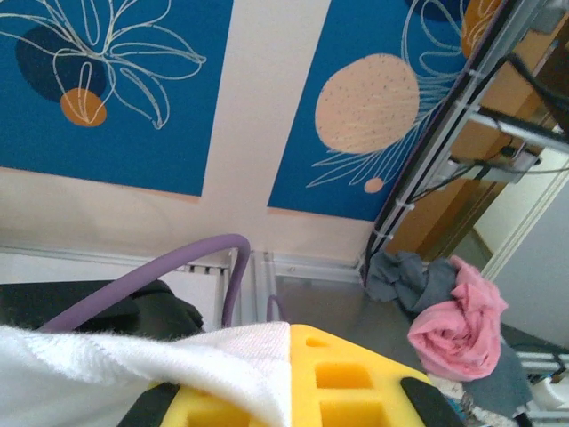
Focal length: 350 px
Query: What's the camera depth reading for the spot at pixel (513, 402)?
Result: Approx. 620 mm.
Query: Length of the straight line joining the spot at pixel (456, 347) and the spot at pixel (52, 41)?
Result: Approx. 788 mm.
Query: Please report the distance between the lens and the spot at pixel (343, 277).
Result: Approx. 756 mm.
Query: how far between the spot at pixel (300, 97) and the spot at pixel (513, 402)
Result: Approx. 650 mm.
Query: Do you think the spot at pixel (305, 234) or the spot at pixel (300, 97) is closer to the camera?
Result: The spot at pixel (300, 97).
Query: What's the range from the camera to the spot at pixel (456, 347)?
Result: Approx. 624 mm.
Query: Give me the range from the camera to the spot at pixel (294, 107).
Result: Approx. 545 mm.
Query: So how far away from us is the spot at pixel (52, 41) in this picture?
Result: Approx. 452 mm.
